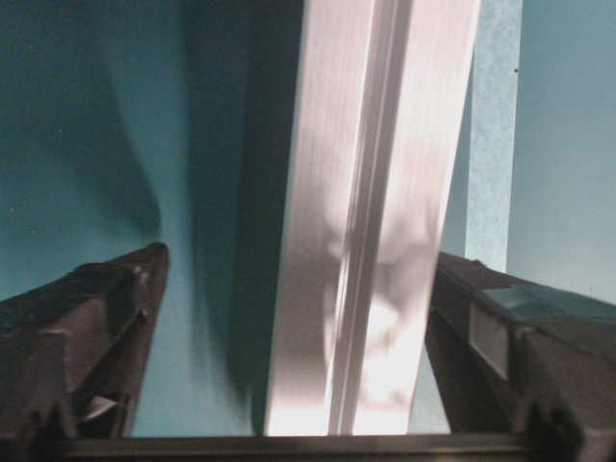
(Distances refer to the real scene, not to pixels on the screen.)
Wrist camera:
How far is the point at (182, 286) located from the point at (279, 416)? Approx. 2.6 inches.
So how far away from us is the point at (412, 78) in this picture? Approx. 4.0 inches.
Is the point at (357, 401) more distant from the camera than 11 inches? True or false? False.
